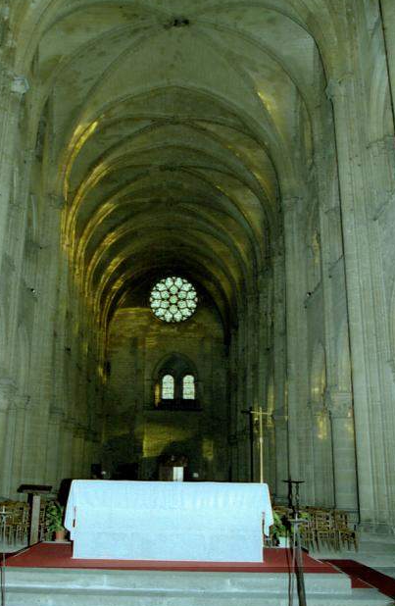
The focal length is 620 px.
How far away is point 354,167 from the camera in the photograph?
1461 cm

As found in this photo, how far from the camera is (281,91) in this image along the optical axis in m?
22.5

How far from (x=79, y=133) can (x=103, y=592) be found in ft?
65.6

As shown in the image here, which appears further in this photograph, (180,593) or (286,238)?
(286,238)

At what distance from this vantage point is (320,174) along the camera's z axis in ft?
60.6

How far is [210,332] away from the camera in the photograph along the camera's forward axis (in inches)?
1729

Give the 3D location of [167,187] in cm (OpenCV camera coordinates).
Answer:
(-165, -625, 3322)

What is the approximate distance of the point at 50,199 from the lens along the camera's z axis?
22.6 metres

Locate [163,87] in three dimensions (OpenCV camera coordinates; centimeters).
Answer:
(-138, -865, 2444)

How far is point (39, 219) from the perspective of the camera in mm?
21919

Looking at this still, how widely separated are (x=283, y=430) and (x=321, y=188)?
388 inches

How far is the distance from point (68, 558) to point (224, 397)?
34588 millimetres

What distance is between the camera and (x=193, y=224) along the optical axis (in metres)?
37.4

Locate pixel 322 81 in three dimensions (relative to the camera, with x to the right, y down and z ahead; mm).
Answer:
(3966, -6984, 19288)

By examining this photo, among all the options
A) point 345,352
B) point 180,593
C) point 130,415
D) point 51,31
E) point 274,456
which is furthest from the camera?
point 130,415

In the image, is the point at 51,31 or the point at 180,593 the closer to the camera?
the point at 180,593

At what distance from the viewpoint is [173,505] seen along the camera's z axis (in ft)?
27.6

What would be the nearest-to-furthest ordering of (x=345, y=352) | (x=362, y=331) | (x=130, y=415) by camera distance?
(x=362, y=331) → (x=345, y=352) → (x=130, y=415)

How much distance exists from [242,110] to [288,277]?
7.07 meters

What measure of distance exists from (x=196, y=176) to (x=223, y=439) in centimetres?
1868

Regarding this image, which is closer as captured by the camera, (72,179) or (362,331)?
(362,331)

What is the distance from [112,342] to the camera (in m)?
43.8

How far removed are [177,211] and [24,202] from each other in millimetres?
18649
